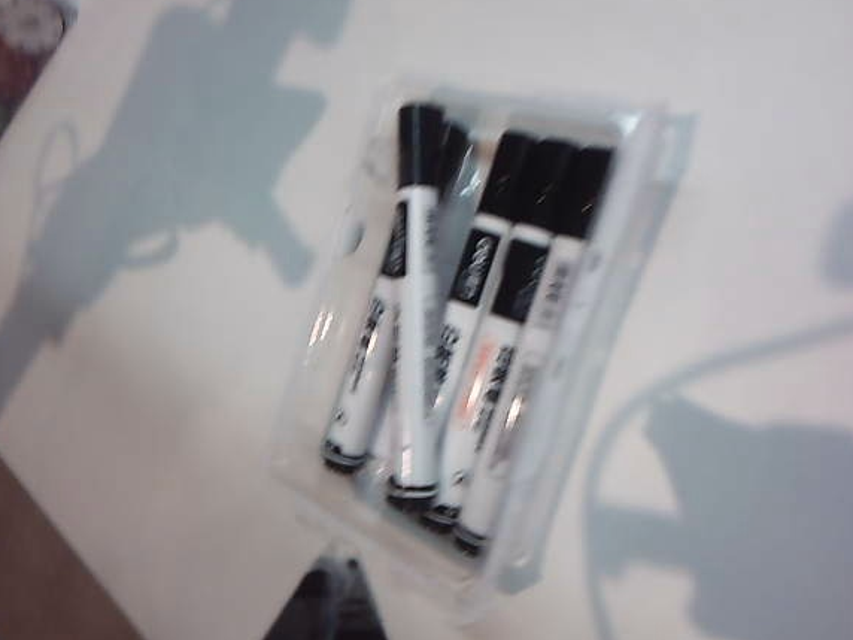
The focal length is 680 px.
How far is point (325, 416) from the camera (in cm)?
29.0
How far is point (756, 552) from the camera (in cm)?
19.7
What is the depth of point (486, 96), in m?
0.261
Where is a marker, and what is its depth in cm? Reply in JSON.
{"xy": [580, 188], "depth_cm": 22.0}
